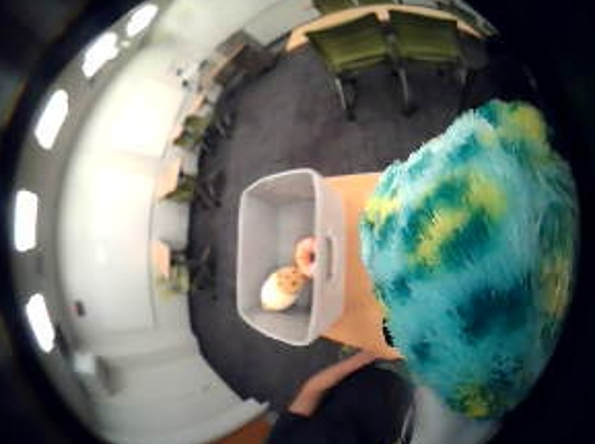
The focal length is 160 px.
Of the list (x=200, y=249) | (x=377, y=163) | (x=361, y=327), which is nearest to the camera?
(x=361, y=327)

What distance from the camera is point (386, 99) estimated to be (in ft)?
3.188

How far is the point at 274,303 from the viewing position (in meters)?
0.384

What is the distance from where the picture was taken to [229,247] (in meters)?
1.687

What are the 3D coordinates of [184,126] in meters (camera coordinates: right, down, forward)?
(-1.522, -1.334, 1.616)

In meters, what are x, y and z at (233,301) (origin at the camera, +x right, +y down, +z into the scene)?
(-0.684, 0.903, 1.586)

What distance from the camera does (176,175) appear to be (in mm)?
1400

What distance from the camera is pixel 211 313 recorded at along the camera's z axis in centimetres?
180.1

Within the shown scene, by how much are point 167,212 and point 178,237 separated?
432mm

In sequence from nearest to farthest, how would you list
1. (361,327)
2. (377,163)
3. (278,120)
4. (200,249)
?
(361,327)
(377,163)
(278,120)
(200,249)

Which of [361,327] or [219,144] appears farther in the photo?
[219,144]

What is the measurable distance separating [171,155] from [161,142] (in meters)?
0.280

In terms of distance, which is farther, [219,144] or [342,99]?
[219,144]

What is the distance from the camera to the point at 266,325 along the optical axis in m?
0.344

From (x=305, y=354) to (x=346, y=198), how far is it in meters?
1.377

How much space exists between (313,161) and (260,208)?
3.159ft

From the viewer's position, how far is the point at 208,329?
1.814 meters

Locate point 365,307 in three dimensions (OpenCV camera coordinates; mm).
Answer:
(175, 213, 363)

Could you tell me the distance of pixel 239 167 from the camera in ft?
5.707

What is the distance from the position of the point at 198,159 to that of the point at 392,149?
2.777m

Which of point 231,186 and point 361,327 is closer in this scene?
point 361,327

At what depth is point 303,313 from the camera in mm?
402

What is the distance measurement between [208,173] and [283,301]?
2.343 metres
